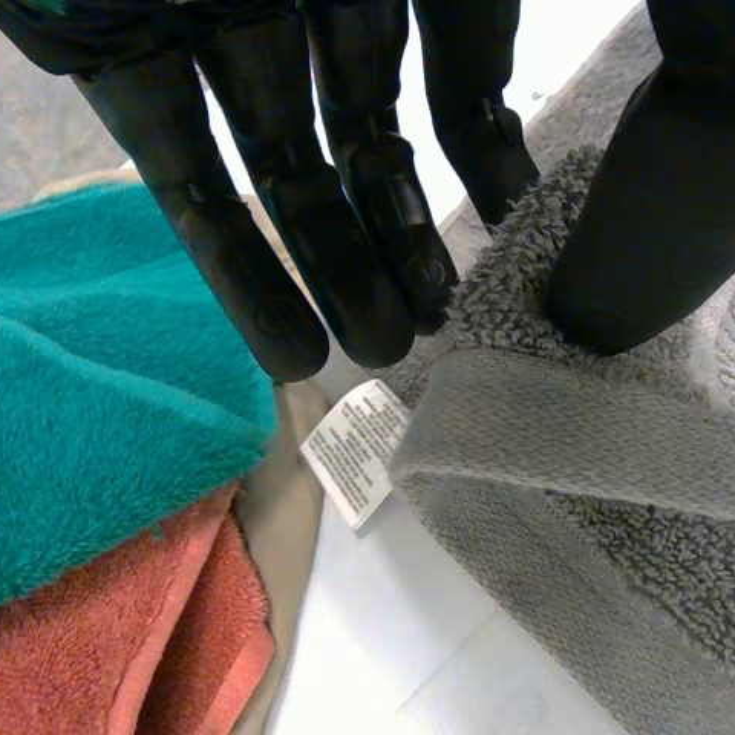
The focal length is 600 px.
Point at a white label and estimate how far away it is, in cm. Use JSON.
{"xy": [357, 455], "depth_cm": 22.5}
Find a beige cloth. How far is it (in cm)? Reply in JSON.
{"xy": [284, 519], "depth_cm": 21.9}
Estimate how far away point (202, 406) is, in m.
0.200
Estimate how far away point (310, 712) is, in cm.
18.7
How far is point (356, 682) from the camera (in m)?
0.187
